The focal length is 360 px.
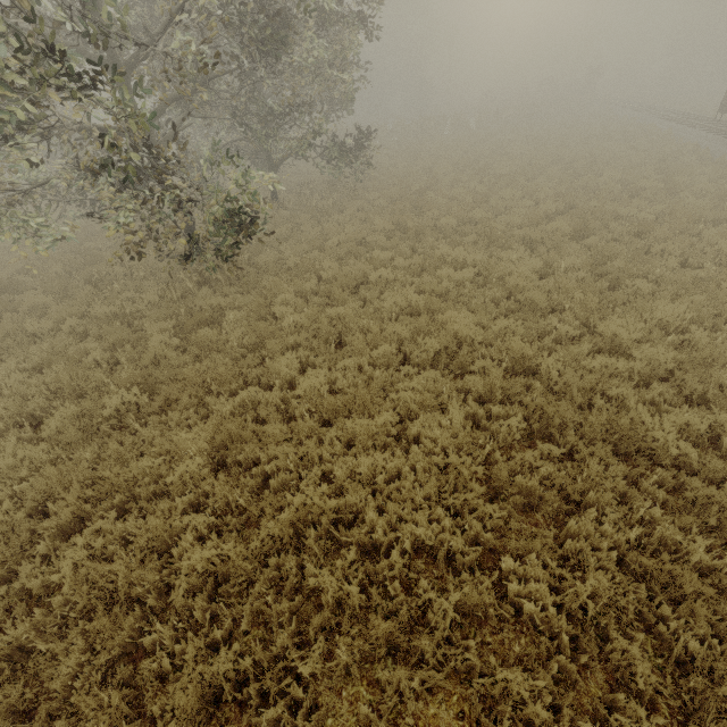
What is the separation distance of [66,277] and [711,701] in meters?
15.9

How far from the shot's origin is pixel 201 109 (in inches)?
525

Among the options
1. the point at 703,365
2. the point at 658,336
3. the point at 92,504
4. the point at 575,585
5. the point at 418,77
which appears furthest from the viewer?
the point at 418,77

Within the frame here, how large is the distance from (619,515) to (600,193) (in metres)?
13.8

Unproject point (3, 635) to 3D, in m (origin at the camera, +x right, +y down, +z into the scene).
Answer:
(-3.95, 2.99, 4.00)

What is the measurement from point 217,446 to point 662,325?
8377 mm

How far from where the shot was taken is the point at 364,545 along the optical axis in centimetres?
436

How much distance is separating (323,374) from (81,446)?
12.9 feet

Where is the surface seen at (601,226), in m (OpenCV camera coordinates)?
(7.53, -4.33, 11.50)

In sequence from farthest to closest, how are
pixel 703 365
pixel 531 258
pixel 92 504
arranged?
1. pixel 531 258
2. pixel 703 365
3. pixel 92 504

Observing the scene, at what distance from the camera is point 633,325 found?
710 centimetres

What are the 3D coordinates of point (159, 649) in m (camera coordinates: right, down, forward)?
(-2.12, 2.97, 3.78)

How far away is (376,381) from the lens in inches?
249

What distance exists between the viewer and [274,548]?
427cm

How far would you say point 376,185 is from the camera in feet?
60.5

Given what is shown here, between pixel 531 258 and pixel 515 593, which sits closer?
pixel 515 593

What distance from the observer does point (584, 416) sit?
5336 mm

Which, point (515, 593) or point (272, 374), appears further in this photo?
point (272, 374)

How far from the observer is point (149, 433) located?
19.2 ft

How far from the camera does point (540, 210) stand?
12680mm

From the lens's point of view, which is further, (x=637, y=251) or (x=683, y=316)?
(x=637, y=251)
